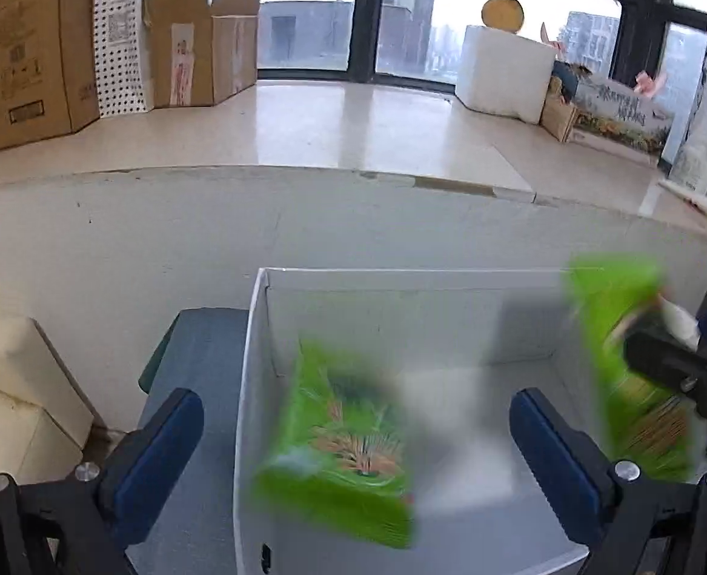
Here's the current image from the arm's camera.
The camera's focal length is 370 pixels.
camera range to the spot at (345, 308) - 26.6 centimeters
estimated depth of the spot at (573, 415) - 29.2 centimeters
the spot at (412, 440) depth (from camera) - 27.2 centimeters
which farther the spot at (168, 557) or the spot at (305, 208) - the spot at (305, 208)
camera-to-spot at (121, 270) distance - 41.5 centimeters
